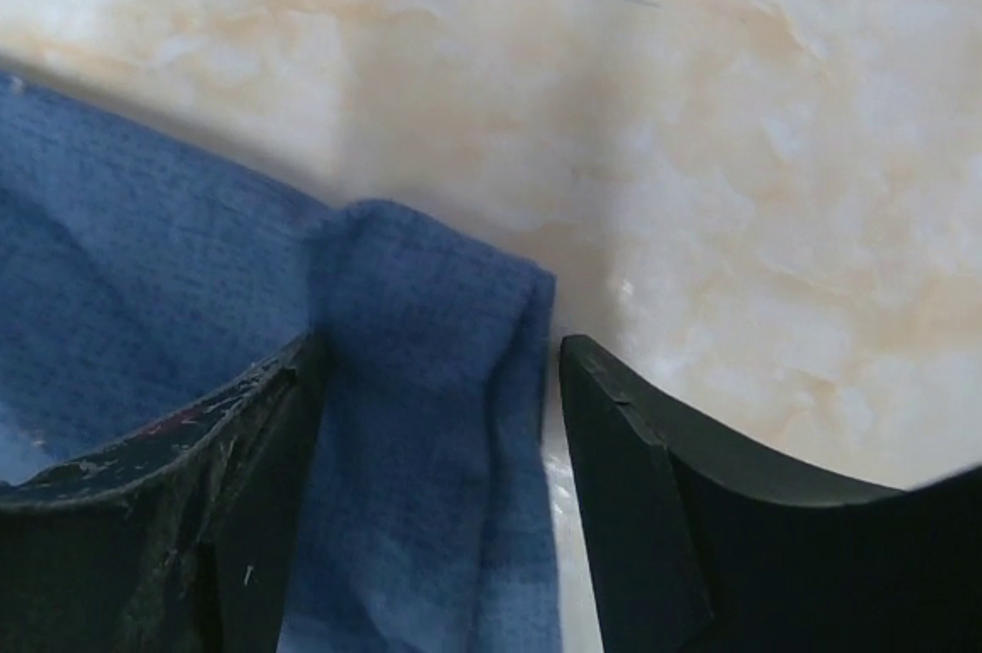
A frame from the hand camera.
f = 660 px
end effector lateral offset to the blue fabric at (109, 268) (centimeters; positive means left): 7.1
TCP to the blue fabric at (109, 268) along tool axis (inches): 0.3
